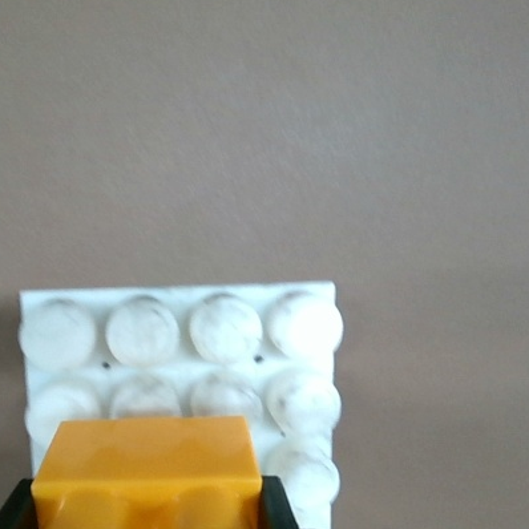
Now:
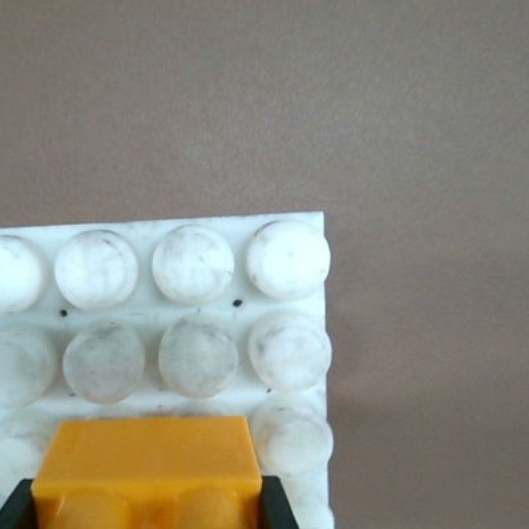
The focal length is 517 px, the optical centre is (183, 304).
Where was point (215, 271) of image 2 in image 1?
[246, 338]
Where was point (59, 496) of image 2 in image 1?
moved
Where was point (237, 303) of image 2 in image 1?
[258, 359]
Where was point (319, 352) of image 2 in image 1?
[331, 407]
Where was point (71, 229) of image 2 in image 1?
[117, 293]
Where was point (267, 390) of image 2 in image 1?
[283, 434]
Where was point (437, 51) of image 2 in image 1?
[434, 150]
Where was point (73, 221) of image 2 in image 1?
[118, 284]
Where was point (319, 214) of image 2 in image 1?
[331, 284]
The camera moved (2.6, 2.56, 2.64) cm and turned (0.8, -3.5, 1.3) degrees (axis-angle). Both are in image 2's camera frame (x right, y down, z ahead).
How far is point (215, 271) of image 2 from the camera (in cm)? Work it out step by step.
In image 1: (246, 338)
Lens distortion: small
Corrected for the turn = (246, 338) rotated by (-0.8, 3.5, -1.3) degrees = (279, 344)
Disparity in y = 344 − 271 = 73 px
Pixels from centre = 344 − 304 = 40 px
Depth = (focal length × move down − pixels from centre × move ahead) / disparity = (517 × 2.56 − 40 × 2.64) / 73 = (1323.52 − 105.6) / 73 = 1217.92 / 73 = 16.7 cm
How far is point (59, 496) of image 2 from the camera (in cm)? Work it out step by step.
In image 1: it moved, so can't triangulate
Depth ≈ 13.9 cm
